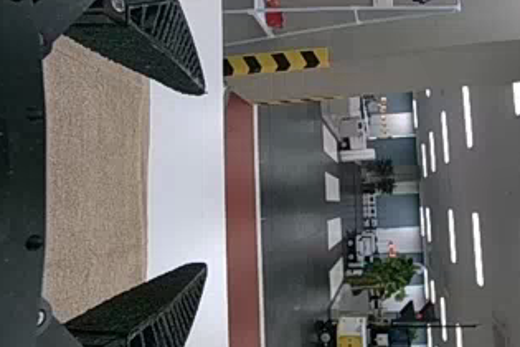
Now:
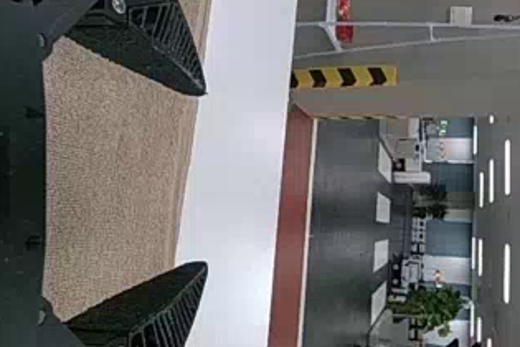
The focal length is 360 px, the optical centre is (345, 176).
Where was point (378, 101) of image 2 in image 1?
[315, 83]
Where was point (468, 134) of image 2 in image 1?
[408, 109]
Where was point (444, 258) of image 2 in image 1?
[396, 229]
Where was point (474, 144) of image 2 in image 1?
[414, 118]
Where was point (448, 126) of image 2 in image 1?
[388, 102]
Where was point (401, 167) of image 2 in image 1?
[347, 146]
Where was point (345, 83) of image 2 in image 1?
[280, 68]
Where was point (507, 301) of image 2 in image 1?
[454, 261]
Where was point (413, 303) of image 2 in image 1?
[369, 274]
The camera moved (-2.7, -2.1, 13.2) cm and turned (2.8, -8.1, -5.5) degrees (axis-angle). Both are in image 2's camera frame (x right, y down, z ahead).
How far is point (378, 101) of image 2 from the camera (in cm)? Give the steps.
In image 1: (315, 83)
Lens distortion: small
With the camera's turn undone = (315, 83) rotated by (-2.8, 8.1, 5.5) degrees = (374, 102)
Disparity in x = 374 − 378 = -4 px, too small to triangulate
Estimated depth ≈ 250.7 cm
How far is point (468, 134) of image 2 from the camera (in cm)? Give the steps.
In image 1: (408, 109)
Lens distortion: small
With the camera's turn undone = (408, 109) rotated by (-2.8, 8.1, 5.5) degrees = (467, 134)
Disparity in x = 467 − 468 = -1 px, too small to triangulate
Estimated depth ≈ 1231.7 cm
